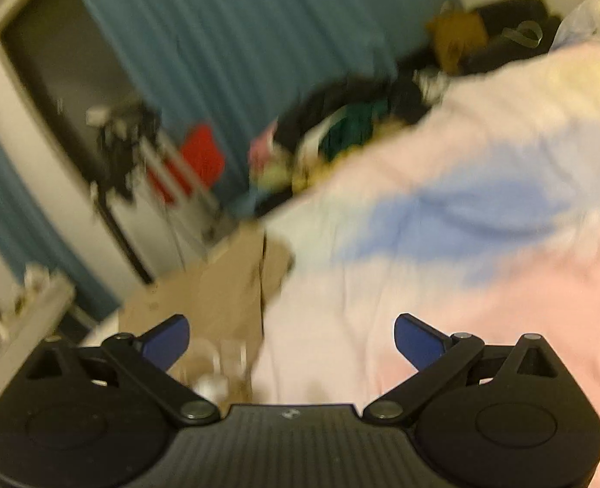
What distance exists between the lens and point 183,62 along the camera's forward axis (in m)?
1.210

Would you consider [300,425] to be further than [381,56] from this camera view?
No

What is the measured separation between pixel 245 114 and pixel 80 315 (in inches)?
62.58

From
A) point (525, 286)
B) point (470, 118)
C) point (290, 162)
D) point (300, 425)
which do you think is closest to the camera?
point (300, 425)

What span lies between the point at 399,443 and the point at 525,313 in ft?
0.673

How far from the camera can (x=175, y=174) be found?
1.106m

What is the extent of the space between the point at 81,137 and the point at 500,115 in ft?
6.591

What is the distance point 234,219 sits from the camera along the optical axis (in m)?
1.281

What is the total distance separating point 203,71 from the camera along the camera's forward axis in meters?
1.263

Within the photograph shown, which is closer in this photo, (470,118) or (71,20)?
(470,118)

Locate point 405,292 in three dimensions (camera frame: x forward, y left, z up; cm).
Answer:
(27.8, -9.6, -4.4)

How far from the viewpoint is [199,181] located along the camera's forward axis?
1132 mm

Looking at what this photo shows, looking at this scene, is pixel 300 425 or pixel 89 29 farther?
pixel 89 29

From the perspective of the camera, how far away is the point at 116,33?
105.6 centimetres

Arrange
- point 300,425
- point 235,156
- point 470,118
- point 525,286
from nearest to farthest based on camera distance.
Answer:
point 300,425, point 525,286, point 470,118, point 235,156

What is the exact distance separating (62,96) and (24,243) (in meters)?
0.964

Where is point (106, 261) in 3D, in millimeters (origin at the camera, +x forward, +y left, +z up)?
(1755, 1211, -114)

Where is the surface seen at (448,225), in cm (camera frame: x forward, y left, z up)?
(30.7, -15.3, 1.9)

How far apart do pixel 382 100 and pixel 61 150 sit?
1.797m

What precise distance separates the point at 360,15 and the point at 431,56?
1.317 ft

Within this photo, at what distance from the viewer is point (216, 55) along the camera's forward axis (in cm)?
122.5

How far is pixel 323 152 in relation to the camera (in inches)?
40.37

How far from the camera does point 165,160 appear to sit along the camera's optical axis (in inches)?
42.38
